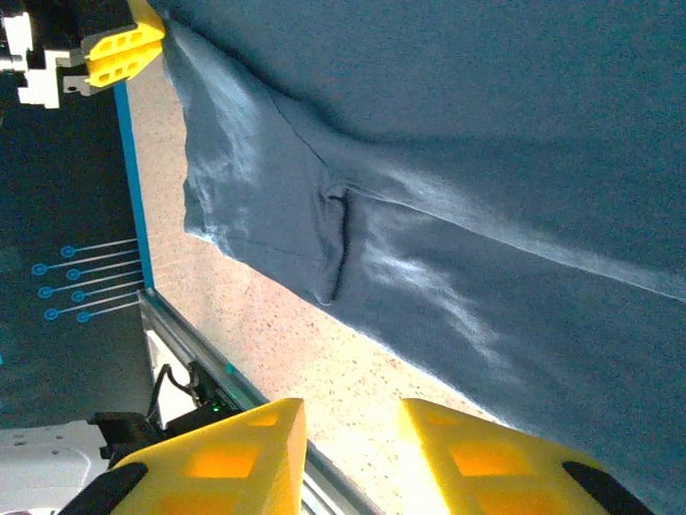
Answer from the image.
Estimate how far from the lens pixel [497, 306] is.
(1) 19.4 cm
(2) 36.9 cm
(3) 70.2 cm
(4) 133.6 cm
(1)
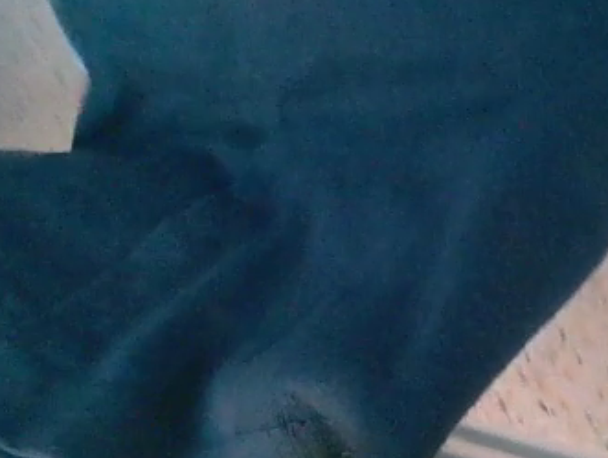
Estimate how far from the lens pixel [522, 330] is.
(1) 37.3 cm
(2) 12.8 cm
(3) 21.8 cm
(2)
